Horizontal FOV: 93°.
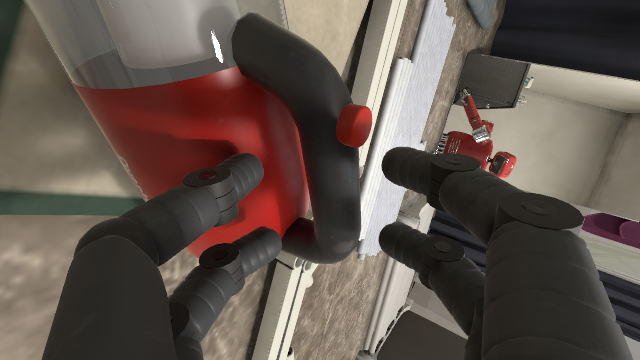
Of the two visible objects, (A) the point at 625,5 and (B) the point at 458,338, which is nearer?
(A) the point at 625,5

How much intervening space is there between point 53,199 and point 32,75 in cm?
6.7

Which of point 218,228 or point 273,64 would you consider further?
point 218,228

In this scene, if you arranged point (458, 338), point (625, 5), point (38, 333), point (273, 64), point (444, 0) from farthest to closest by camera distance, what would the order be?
point (458, 338)
point (625, 5)
point (444, 0)
point (38, 333)
point (273, 64)

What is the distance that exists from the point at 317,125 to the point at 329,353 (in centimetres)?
80.2

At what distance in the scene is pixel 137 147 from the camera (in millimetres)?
131

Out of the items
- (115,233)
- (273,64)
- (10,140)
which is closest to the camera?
(115,233)

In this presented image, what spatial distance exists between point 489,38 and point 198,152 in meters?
1.385

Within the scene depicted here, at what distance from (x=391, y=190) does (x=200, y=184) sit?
2.120ft

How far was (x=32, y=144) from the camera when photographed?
156 mm

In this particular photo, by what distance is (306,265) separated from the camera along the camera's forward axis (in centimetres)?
41.9

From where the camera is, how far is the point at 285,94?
0.368 ft

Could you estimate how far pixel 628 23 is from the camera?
1029 mm

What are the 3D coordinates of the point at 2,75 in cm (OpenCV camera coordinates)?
(-14.6, -4.8, 14.0)

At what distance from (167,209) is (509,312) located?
8.4 cm

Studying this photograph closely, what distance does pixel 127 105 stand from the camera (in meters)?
0.118

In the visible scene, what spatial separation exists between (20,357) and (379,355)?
4.398 feet

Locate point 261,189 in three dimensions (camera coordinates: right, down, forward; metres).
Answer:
(-0.030, 0.005, 0.155)

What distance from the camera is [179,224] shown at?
8.7 cm

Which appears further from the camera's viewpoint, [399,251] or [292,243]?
[292,243]

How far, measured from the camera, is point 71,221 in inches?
7.66

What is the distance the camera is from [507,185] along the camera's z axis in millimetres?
88

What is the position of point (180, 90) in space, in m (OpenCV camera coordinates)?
(-0.053, -0.034, 0.115)
